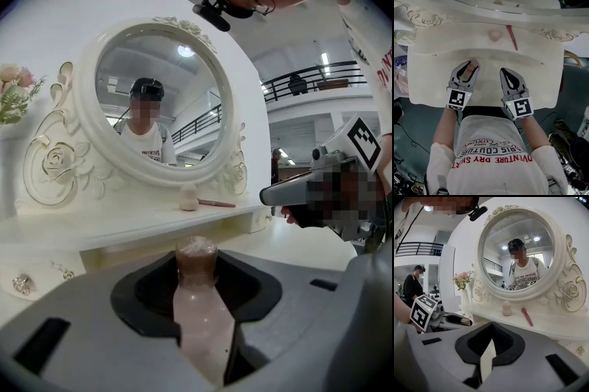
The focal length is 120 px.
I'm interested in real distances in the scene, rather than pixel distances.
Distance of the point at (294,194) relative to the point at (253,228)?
My estimate is 246 millimetres.
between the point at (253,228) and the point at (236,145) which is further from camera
I'd go with the point at (236,145).
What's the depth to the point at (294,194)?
It's 122 millimetres away.
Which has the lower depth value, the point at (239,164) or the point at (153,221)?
The point at (153,221) is the nearer one.
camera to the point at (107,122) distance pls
It's roughly 168 millimetres from the lens.
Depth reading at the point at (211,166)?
Somewhere near 339 millimetres.
